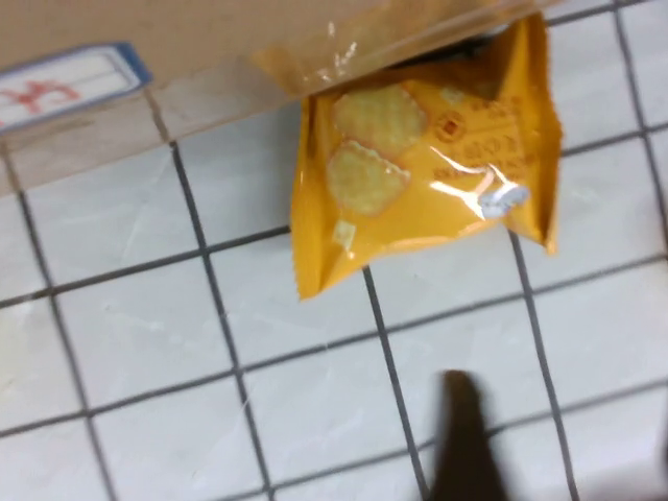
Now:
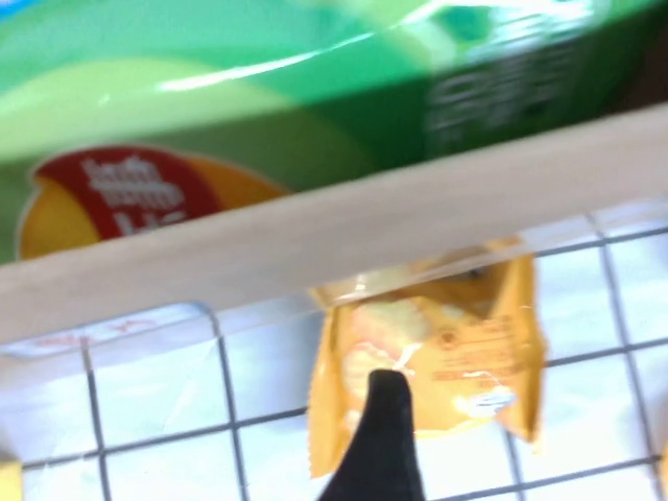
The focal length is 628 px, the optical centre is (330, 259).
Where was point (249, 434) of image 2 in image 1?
[223, 259]
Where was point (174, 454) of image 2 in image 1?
[139, 287]
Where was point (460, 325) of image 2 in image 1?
[463, 110]
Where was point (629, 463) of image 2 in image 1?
[646, 260]
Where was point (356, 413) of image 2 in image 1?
[346, 224]
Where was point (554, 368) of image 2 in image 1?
[568, 159]
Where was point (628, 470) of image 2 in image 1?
[644, 268]
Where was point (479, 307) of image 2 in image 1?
[483, 89]
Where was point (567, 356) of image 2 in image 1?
[582, 143]
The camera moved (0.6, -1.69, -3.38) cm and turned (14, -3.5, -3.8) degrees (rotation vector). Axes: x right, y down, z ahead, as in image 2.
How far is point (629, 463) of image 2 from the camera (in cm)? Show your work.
In image 1: (646, 260)
Lens distortion: small
With the camera's turn undone = (646, 260) rotated by (-14, 3.5, 3.8) degrees = (702, 444)
Shift in x = 702 − 629 = 73 px
Pixels from centre = 702 − 330 = 372 px
Depth = (focal length × move right − pixels from centre × move ahead) ÷ shift = (628 × 0.6 − 372 × (-3.38)) ÷ 73 = (376.8 − (-1257.36)) ÷ 73 = 1634.16 ÷ 73 = 22.4 cm
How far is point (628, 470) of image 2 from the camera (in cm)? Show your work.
In image 1: (644, 268)
Lens distortion: small
With the camera's turn undone = (644, 268) rotated by (-14, 3.5, 3.8) degrees = (701, 452)
Shift in x = 701 − 628 = 73 px
Pixels from centre = 701 − 330 = 371 px
Depth = (focal length × move right − pixels from centre × move ahead) ÷ shift = (628 × 0.6 − 371 × (-3.38)) ÷ 73 = (376.8 − (-1253.98)) ÷ 73 = 1630.78 ÷ 73 = 22.3 cm
